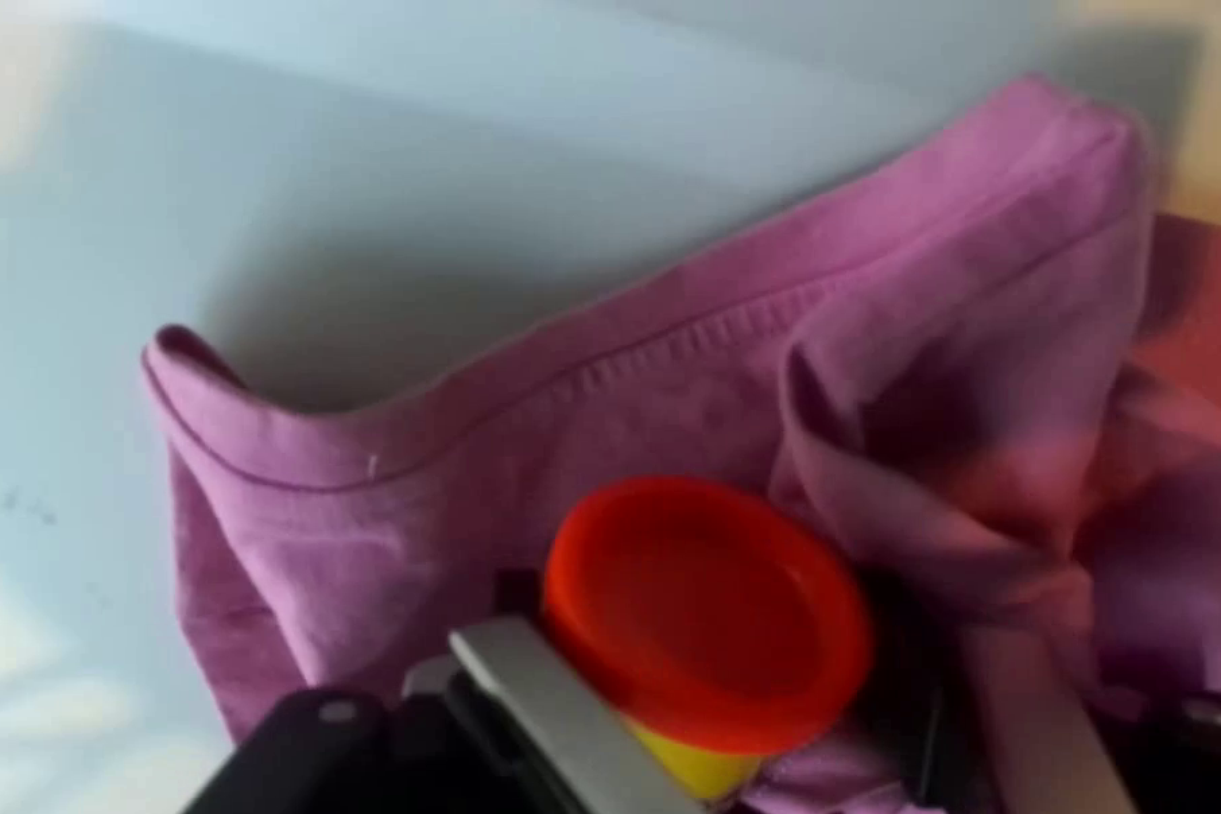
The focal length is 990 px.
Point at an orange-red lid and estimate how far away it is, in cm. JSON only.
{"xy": [706, 621], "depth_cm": 13.0}
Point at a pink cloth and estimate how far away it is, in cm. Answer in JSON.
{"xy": [868, 365], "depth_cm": 14.0}
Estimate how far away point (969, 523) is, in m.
0.137
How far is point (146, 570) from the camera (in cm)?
19.8
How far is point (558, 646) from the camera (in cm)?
12.7
